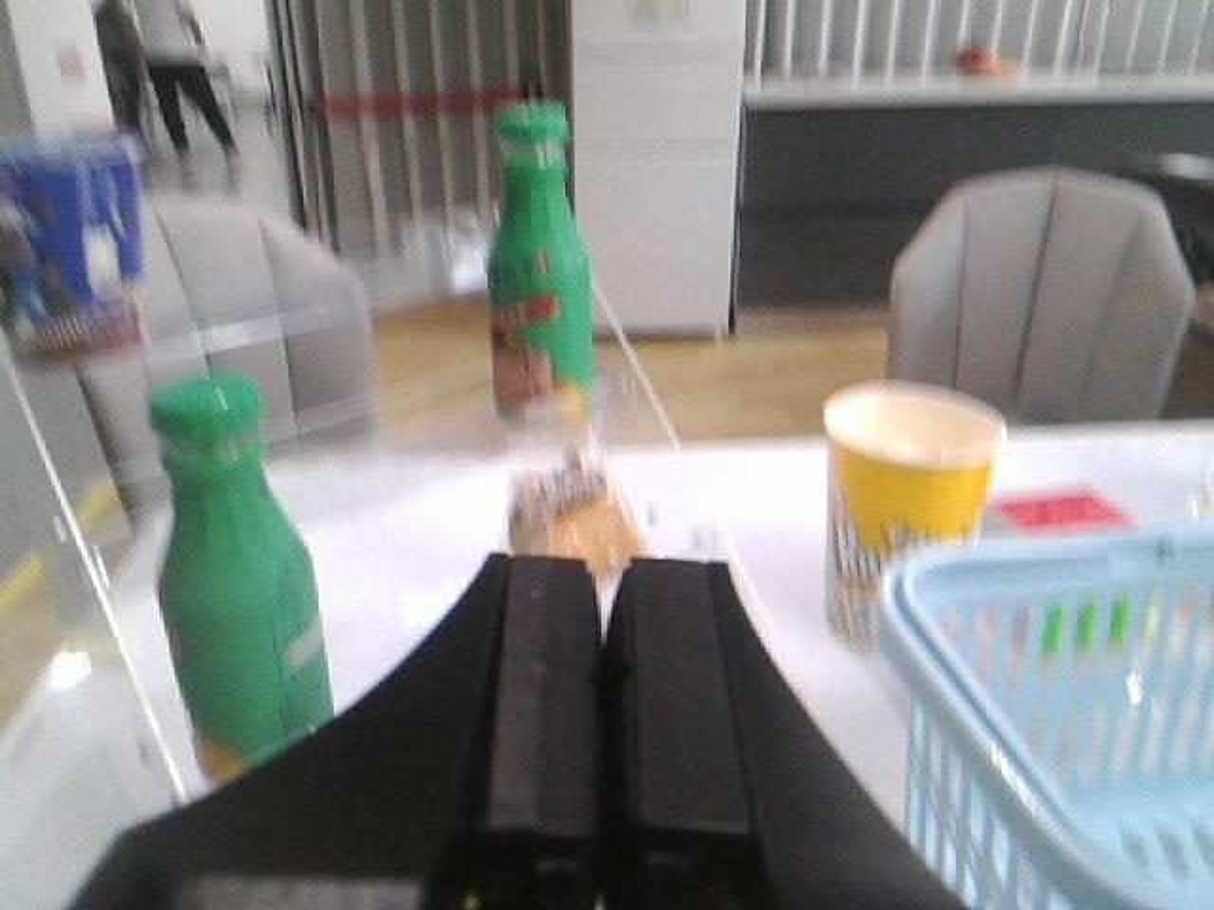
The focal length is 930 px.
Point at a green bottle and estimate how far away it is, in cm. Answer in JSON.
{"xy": [238, 586], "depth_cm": 39.5}
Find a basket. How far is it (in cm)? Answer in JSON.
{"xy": [1051, 658], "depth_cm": 49.9}
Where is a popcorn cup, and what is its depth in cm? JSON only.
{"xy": [941, 427], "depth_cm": 66.5}
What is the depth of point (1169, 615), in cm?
50.1
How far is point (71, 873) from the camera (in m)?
0.531
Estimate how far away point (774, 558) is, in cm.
81.2
